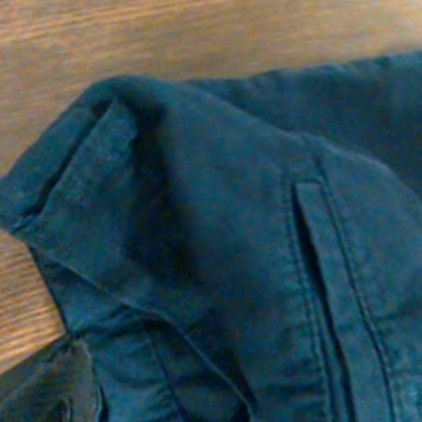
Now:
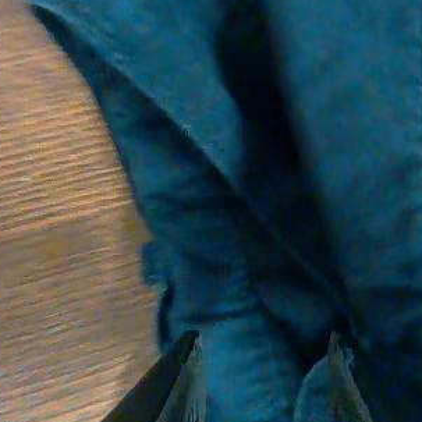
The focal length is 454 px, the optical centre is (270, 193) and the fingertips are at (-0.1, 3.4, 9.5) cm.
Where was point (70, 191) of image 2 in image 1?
[6, 332]
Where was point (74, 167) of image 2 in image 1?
[10, 310]
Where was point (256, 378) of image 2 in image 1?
out of view
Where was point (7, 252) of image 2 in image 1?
out of view
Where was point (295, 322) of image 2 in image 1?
[209, 418]
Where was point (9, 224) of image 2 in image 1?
out of view
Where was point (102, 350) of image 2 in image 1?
out of view
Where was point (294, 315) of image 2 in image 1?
[208, 412]
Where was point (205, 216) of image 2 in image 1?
[128, 340]
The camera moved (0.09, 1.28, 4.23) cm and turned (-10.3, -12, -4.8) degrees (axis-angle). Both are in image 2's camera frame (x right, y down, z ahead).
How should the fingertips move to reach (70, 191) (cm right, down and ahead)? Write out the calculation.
Match in image 1: (6, 332)
Lens distortion: small
With the camera's turn undone = (6, 332) rotated by (10.3, 12, 4.8) degrees = (121, 222)
Parallax in x = 121 − 70 = 51 px
Pixels from centre = 121 − 270 = -149 px
Depth = (focal length × move right − pixels from centre × move ahead) / parallax = (454 × 0.09 − (-149) × 4.23) / 51 = (40.86 − (-630.27)) / 51 = 671.13 / 51 = 13.2 cm
Right of the camera = (x − centre x) × depth / focal length = (70 − 270) × 13.2 / 454 = -5.8 cm
Down from the camera = (y − centre y) × depth / focal length = (191 − 193) × 13.2 / 454 = -0.1 cm
From the fingertips = (right, down, depth) − fingertips = (-5.8, -0.1, 13.2) − (-0.1, 3.4, 9.5) = (-5.7, -3.5, 3.7) cm
If I closed now, would that point be between the fingertips? no
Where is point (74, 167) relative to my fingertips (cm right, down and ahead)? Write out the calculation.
Match in image 1: (10, 310)
Lens distortion: small
With the camera's turn undone = (10, 310) rotated by (10.3, 12, 4.8) degrees = (124, 204)
Parallax in x = 124 − 74 = 50 px
Pixels from centre = 124 − 270 = -146 px
Depth = (focal length × move right − pixels from centre × move ahead) / parallax = (454 × 0.09 − (-146) × 4.23) / 50 = (40.86 − (-617.58)) / 50 = 658.44 / 50 = 13.2 cm
Right of the camera = (x − centre x) × depth / focal length = (74 − 270) × 13.2 / 454 = -5.7 cm
Down from the camera = (y − centre y) × depth / focal length = (167 − 193) × 13.2 / 454 = -0.8 cm
From the fingertips = (right, down, depth) − fingertips = (-5.7, -0.8, 13.2) − (-0.1, 3.4, 9.5) = (-5.6, -4.2, 3.7) cm
If I closed now, would that point be between the fingertips? no
